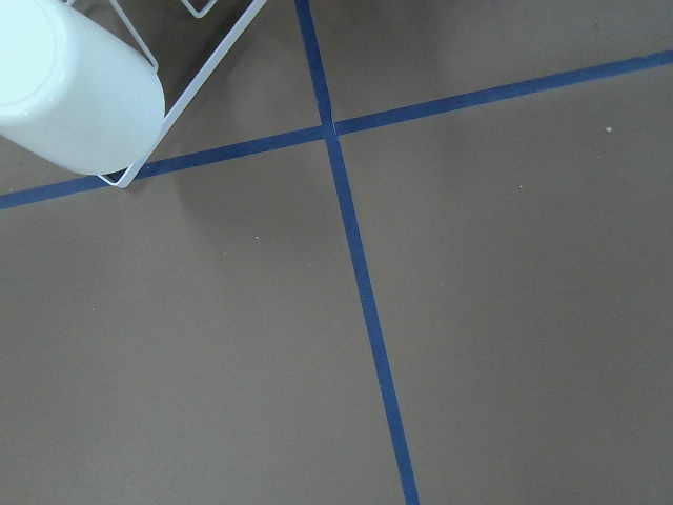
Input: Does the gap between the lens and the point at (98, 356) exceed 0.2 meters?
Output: yes
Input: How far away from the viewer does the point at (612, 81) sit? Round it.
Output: It's 0.35 meters away.
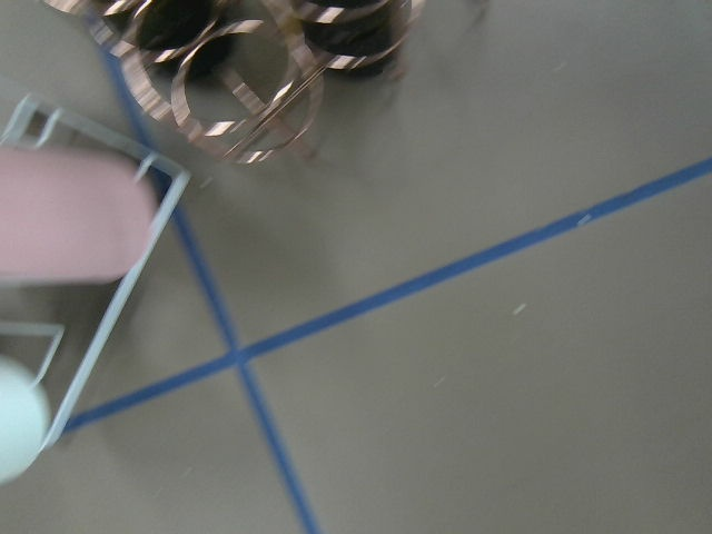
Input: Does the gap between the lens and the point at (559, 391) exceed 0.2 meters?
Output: yes
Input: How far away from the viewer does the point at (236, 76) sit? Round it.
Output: It's 0.37 meters away.
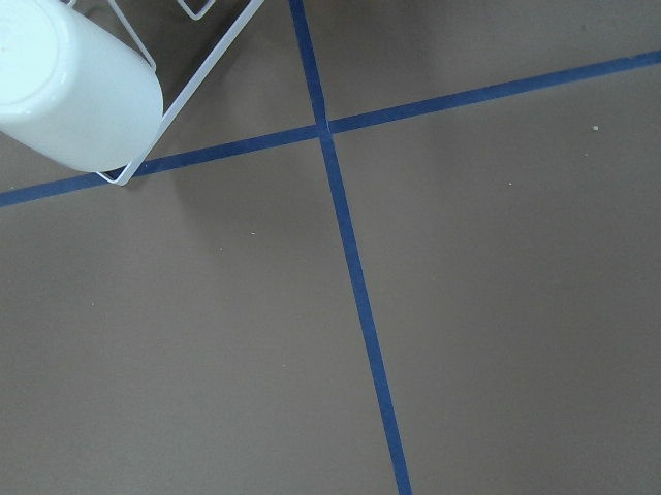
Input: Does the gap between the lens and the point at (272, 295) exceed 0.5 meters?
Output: no
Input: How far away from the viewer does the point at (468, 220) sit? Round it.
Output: It's 0.36 meters away.
